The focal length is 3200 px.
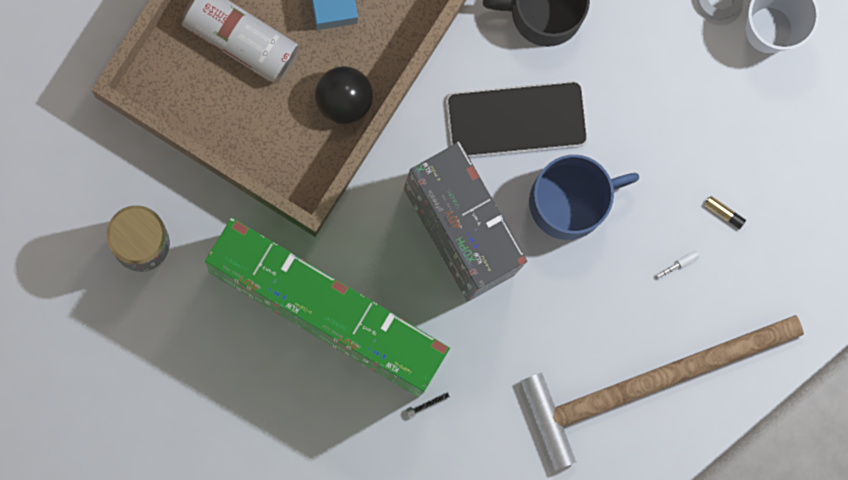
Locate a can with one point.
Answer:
[242, 37]

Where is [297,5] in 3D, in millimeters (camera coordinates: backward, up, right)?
(-3707, 271, -146)

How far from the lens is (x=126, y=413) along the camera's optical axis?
366.3cm

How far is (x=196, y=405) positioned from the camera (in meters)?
3.667

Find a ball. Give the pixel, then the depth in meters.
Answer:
(343,95), 3.634 meters

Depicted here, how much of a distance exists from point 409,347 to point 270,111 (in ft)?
1.202

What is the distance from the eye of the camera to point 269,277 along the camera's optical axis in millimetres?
3502

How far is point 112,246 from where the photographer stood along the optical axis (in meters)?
3.556

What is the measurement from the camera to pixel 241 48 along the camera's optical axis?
365.1 cm

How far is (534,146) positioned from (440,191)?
0.254 meters

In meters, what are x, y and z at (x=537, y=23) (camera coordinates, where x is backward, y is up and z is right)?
(-3.715, 0.251, 0.132)

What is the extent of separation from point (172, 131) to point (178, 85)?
9.5 cm

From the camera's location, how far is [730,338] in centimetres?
369.7

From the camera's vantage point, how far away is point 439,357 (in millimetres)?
3502

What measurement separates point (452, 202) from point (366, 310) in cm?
15.3

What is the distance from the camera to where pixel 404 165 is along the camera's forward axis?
12.137 feet
